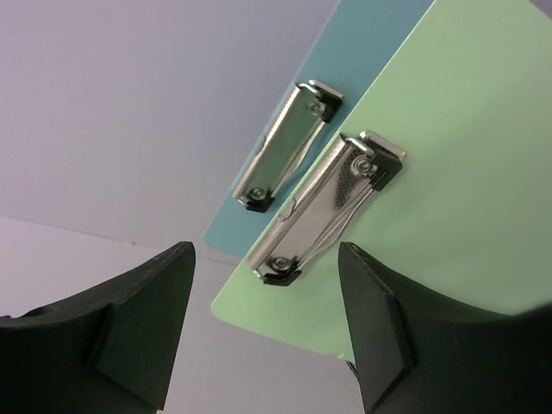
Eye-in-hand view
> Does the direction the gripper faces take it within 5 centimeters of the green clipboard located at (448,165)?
No.
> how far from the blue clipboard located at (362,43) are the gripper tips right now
About 11 centimeters.
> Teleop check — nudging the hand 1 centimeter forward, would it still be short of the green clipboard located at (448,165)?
Yes.
